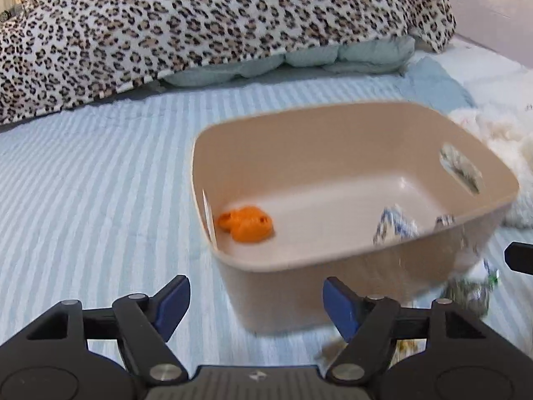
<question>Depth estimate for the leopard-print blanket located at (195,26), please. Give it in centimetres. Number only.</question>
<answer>56.8</answer>
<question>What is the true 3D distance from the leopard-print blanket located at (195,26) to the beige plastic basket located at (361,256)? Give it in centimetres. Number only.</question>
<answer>59.6</answer>
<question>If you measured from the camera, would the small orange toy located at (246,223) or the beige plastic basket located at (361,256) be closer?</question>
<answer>beige plastic basket</answer>
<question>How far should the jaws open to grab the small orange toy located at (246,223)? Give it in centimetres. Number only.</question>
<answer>5.6</answer>
